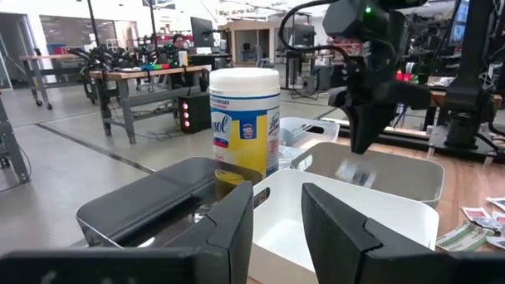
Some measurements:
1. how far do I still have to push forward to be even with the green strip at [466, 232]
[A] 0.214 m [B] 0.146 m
A
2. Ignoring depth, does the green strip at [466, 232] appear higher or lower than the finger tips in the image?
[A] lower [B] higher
A
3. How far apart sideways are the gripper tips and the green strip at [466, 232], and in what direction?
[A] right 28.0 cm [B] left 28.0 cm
A
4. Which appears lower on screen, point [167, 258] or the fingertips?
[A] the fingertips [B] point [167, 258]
B
